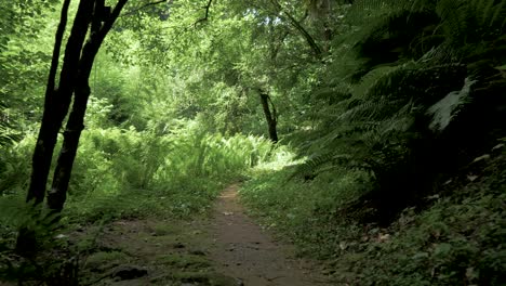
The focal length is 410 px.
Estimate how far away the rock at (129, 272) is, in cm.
330.5
